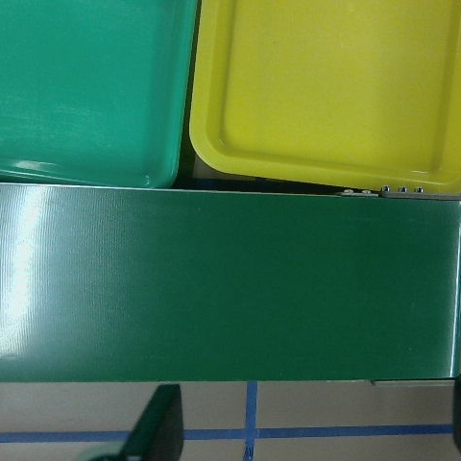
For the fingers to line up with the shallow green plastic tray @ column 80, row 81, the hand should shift 19 cm to the left.
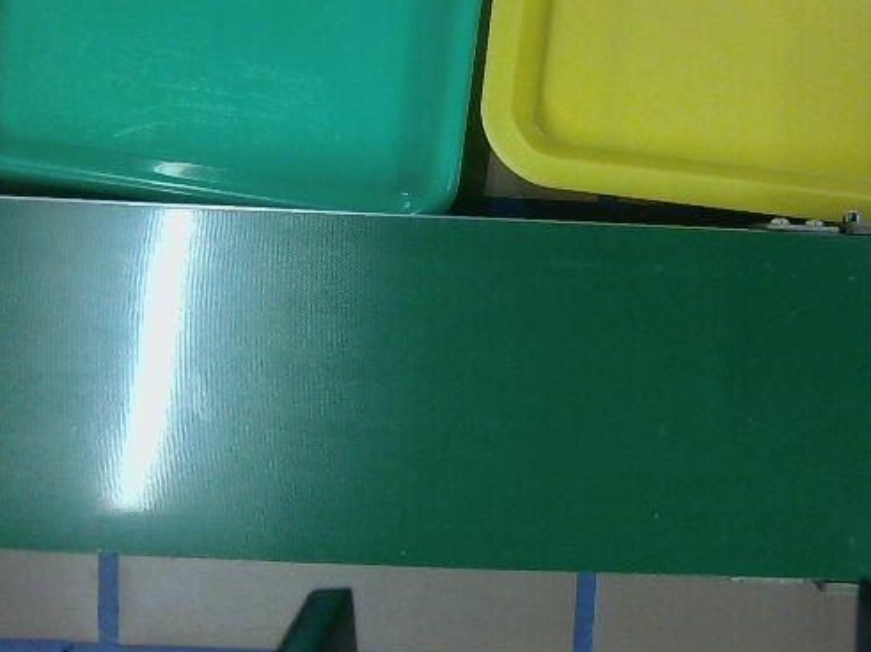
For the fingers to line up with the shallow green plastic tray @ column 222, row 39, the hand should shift 17 cm to the left.
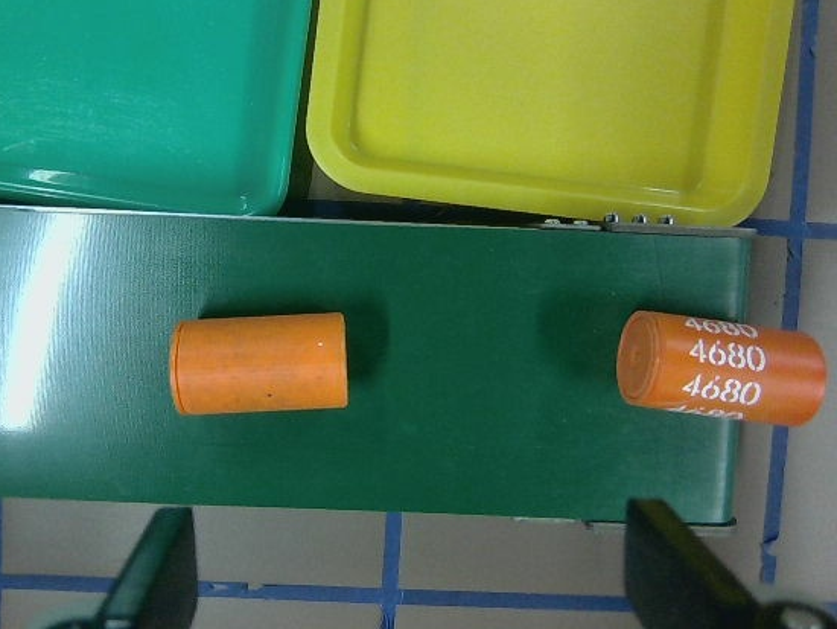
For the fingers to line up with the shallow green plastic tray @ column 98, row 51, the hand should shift 16 cm to the left.
